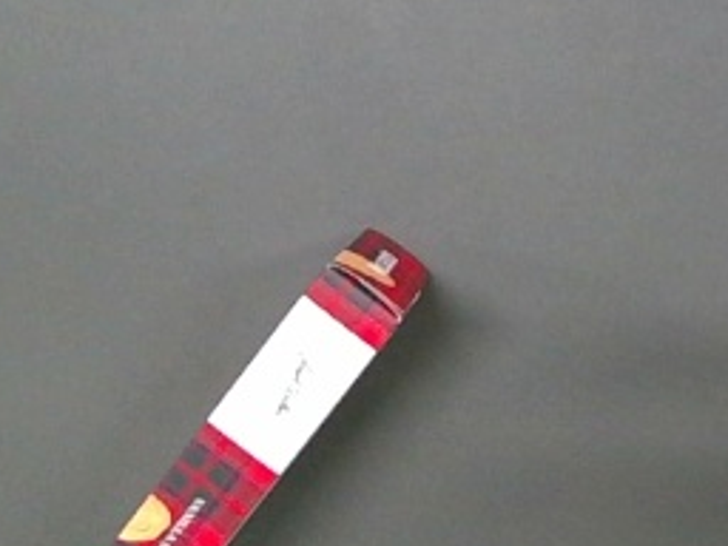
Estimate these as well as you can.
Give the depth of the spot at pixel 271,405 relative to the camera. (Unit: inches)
19.9 in.

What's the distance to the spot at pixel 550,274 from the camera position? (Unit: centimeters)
54.8 cm.

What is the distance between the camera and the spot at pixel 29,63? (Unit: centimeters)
57.4 cm.

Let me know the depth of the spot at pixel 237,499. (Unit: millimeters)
558 mm.

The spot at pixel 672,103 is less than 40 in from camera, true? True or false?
True.

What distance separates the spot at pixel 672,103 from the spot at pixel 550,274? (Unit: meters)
0.104 m.

